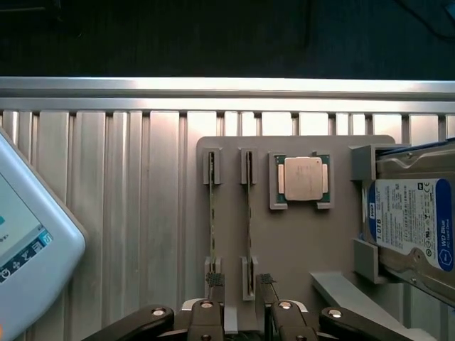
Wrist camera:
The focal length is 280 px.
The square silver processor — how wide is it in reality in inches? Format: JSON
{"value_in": 1.5}
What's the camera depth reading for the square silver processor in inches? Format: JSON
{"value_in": 10.8}
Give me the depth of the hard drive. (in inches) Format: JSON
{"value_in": 8.3}
